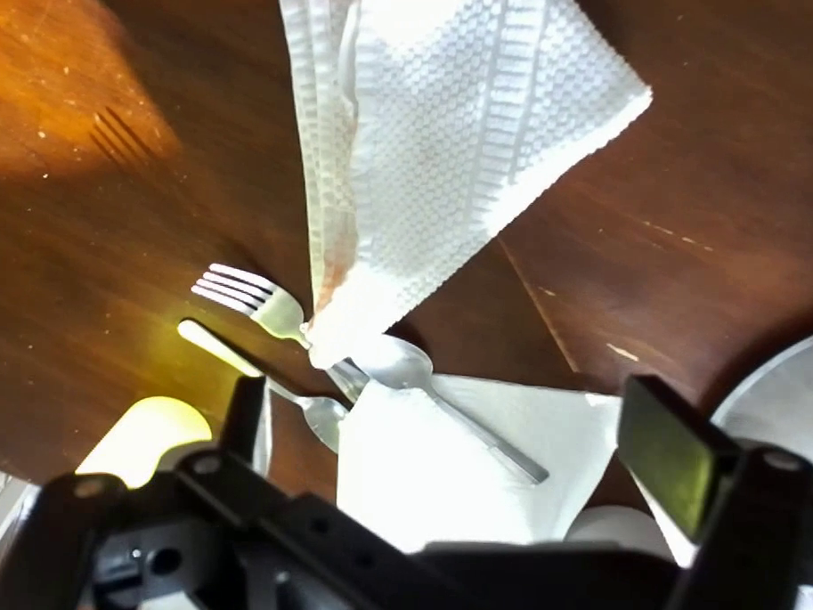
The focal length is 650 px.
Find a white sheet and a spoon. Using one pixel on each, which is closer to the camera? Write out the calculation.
White sheet: at (443, 473), depth ≈ 41.5 cm
Spoon: at (393, 361), depth ≈ 37.3 cm
Compare the depths: 37.3 < 41.5
Closer: spoon
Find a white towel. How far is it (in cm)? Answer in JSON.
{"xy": [452, 170], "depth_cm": 28.8}
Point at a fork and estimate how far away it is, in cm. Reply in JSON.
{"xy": [277, 313], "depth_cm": 36.5}
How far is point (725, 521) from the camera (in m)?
0.092
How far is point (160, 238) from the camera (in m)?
0.352
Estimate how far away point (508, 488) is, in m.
0.416
